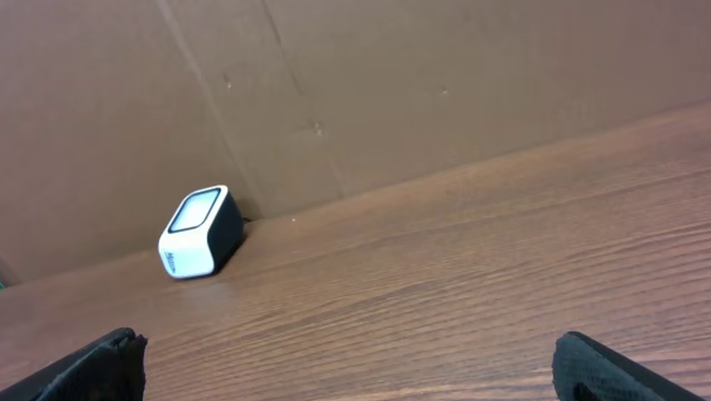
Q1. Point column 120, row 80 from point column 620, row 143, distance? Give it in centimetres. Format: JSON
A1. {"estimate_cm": 71.8}

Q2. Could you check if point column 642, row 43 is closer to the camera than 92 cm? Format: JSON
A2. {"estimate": true}

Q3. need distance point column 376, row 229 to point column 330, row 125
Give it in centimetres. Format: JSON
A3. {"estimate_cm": 18.3}

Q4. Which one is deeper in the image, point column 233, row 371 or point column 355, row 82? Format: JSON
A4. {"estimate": "point column 355, row 82"}

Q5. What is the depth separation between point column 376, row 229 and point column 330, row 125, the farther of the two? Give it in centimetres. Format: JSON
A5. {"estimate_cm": 8.3}

